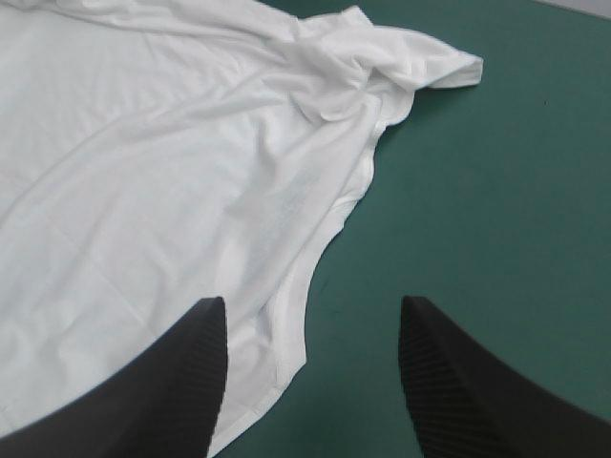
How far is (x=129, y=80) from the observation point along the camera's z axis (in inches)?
20.00

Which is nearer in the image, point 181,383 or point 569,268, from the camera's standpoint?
point 181,383

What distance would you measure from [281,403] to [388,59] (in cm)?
34.3

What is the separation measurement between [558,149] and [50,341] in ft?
1.645

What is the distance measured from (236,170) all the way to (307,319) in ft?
0.531

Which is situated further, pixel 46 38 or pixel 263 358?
pixel 46 38

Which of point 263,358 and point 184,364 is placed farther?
point 263,358

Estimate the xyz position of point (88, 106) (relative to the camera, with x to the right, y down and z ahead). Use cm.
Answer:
(-22.5, -10.5, 49.7)

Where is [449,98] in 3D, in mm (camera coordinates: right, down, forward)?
(154, -115, 502)

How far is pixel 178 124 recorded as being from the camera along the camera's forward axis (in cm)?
48.6

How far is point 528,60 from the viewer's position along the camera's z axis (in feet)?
1.713

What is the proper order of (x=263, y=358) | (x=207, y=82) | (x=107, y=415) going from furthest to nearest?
1. (x=207, y=82)
2. (x=263, y=358)
3. (x=107, y=415)

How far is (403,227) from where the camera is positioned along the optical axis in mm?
440

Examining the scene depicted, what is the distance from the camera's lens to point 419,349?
0.102m

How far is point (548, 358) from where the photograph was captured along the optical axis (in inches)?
15.36

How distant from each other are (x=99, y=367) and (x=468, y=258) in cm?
32.8

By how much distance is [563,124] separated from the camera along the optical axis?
0.486 metres

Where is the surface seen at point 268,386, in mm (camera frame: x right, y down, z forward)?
(-28, 144, 379)

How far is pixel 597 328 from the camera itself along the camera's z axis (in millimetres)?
400

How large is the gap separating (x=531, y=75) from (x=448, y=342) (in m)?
0.502

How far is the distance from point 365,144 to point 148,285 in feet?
0.809

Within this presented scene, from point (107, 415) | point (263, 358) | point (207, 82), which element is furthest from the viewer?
point (207, 82)

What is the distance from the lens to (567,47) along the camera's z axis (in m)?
0.529
